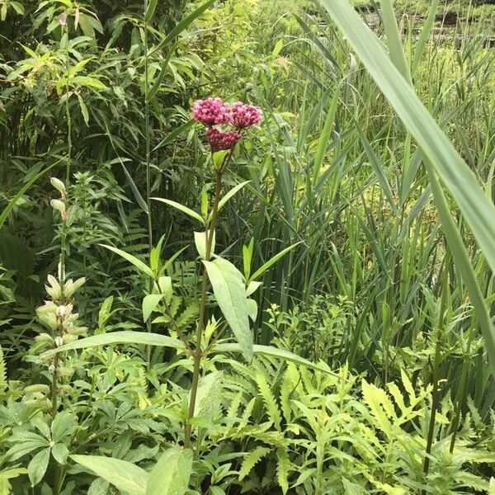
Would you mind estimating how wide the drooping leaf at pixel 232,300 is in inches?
1.1 in
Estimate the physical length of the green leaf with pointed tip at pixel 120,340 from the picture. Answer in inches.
Looks like 5.5 in.
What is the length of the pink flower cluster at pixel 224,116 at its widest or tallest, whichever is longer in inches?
around 2.8 in
